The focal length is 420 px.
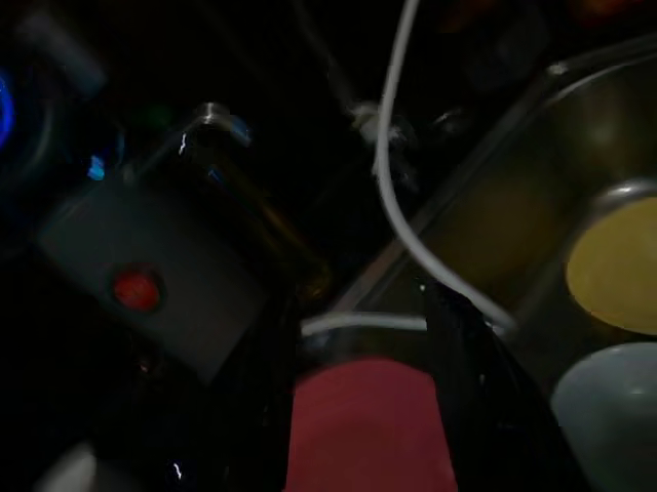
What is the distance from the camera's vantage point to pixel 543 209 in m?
0.57

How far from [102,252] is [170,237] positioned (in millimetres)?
54

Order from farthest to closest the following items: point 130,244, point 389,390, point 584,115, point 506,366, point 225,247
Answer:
point 584,115, point 225,247, point 130,244, point 389,390, point 506,366

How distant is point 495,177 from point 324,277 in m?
0.25

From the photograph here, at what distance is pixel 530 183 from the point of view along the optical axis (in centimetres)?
55.7

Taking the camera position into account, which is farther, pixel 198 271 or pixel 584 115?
pixel 584 115

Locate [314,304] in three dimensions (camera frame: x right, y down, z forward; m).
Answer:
(-0.018, 0.073, 0.491)

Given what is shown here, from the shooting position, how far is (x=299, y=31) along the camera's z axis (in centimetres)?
48.3

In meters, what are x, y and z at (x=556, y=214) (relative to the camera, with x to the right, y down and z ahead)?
(0.316, -0.038, 0.583)

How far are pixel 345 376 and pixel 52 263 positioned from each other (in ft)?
0.82

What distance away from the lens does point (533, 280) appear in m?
0.57

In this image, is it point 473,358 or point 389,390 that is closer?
point 473,358

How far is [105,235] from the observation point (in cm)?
33.4

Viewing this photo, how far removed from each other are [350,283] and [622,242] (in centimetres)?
35.4

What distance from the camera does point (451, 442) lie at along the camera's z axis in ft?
0.27

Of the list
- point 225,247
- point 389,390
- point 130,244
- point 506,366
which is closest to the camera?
point 506,366

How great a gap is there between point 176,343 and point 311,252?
178 mm

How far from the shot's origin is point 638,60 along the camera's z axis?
0.50 m

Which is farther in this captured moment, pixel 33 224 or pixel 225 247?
pixel 225 247

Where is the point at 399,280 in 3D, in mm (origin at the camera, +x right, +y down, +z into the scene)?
(80, 44, 486)

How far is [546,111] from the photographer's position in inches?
21.61

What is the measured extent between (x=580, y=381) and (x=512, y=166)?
0.889ft

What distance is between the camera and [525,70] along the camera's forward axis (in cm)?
58.1
